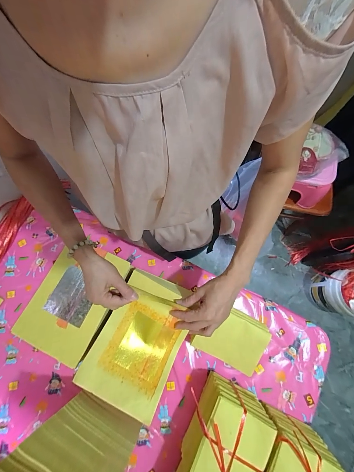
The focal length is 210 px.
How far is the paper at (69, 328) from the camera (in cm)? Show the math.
Opposite edges: (108, 252), (50, 356)
Real size ≈ 26.1 cm
Size in the image = √((108 − 50)² + (356 − 252)²) = 119 px
Distance = focal length × real size / size in the image = 210 × 26.1 / 119 = 46.1 cm
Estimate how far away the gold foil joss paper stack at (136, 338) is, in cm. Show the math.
Opposite edges: (177, 286), (109, 404)
Real size ≈ 27.5 cm
Size in the image = √((177 − 109)² + (404 − 286)²) = 136 px
Distance = focal length × real size / size in the image = 210 × 27.5 / 136 = 42.5 cm
